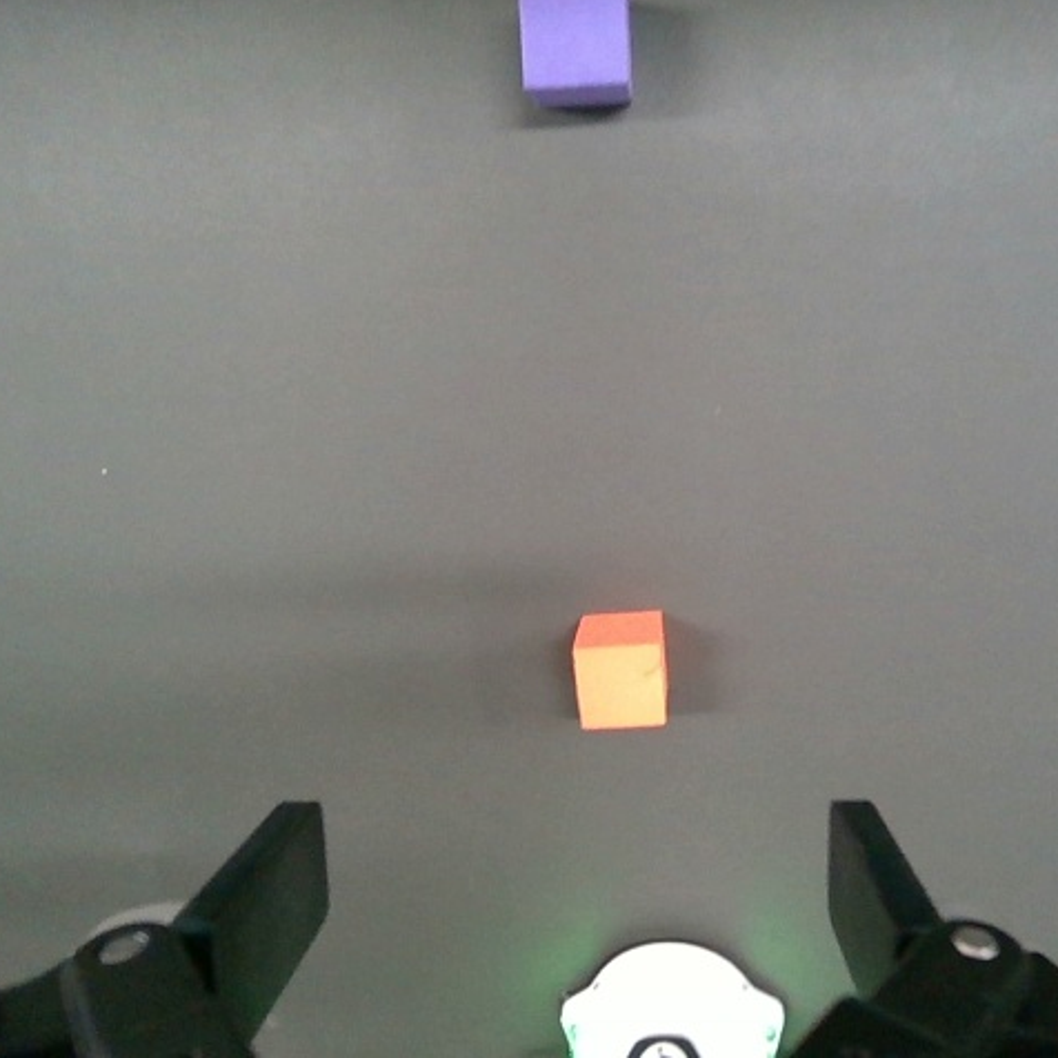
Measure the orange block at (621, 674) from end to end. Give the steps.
Physical size ≈ 8.3 cm
Edges: (621, 614), (621, 727)
Apparent size = 727 − 614 = 113 px
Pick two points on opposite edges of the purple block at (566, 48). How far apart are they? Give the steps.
Physical size ≈ 6.2 cm
Edges: (523, 48), (630, 48)
Apparent size = 630 − 523 = 107 px
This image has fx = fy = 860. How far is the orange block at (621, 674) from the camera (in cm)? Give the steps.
Distance = focal length × physical size ÷ apparent size = 860 × 8.3 ÷ 113 = 63.2 cm
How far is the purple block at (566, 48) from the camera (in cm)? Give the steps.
Distance = focal length × physical size ÷ apparent size = 860 × 6.2 ÷ 107 = 49.8 cm
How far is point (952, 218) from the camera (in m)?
0.561
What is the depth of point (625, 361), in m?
0.601
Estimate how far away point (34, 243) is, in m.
0.606
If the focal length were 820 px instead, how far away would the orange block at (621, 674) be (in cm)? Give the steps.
Distance = focal length × physical size ÷ apparent size = 820 × 8.3 ÷ 113 = 60.2 cm
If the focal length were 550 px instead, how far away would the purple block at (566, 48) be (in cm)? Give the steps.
Distance = focal length × physical size ÷ apparent size = 550 × 6.2 ÷ 107 = 31.9 cm
